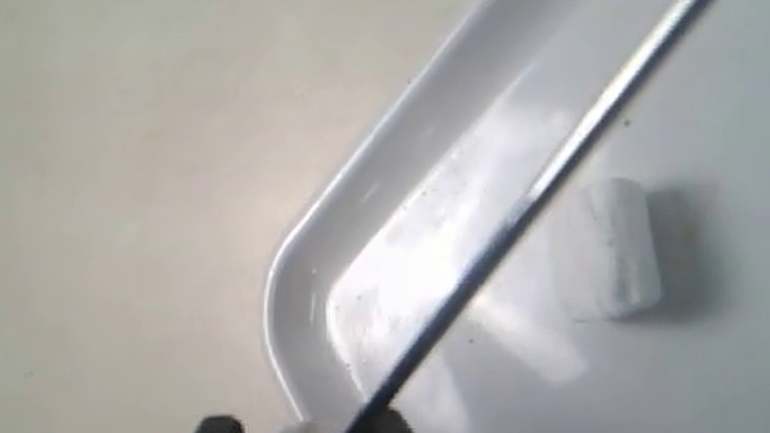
open gripper how much for the white block at (606, 274)? 2.2 centimeters
How far into the scene is the white block at (606, 274), counting from the camera? 16.4 centimeters
